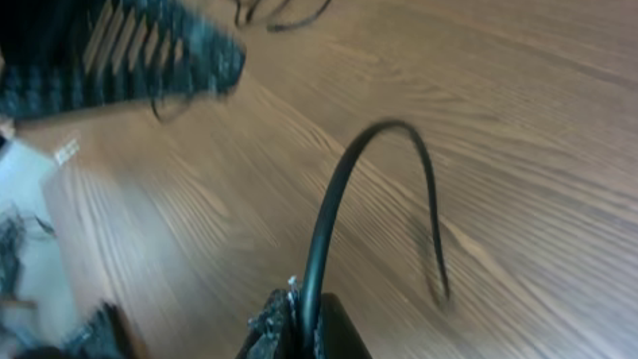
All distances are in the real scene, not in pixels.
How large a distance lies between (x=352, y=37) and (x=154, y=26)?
0.513 meters

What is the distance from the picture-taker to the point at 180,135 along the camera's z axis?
711 mm

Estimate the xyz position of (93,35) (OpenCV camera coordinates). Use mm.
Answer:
(-75, -48, 141)

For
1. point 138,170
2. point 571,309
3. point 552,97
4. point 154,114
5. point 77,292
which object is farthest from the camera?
point 154,114

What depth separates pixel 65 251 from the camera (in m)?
0.720

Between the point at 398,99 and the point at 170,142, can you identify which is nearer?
the point at 398,99

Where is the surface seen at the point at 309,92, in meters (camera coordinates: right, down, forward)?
(-0.013, -0.123, 0.611)

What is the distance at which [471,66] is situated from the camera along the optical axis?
1.644ft

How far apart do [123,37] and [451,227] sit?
1.185 feet

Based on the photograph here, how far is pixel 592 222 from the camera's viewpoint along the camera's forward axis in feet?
1.228

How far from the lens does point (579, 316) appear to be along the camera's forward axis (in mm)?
351

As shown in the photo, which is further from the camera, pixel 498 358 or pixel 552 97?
pixel 552 97

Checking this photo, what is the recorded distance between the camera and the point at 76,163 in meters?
0.832

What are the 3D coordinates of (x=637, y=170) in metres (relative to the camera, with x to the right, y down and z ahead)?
(0.272, -0.008, 0.374)

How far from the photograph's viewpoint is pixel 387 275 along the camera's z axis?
44.1 centimetres

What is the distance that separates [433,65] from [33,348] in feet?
1.688

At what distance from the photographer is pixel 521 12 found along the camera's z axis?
0.501m

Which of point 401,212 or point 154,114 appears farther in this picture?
point 154,114

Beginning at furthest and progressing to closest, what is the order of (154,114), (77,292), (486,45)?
(154,114), (77,292), (486,45)

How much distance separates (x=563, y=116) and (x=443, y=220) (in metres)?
0.155

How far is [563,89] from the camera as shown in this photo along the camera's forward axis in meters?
0.437

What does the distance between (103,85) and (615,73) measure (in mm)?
460

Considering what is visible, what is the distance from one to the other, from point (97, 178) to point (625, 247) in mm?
764
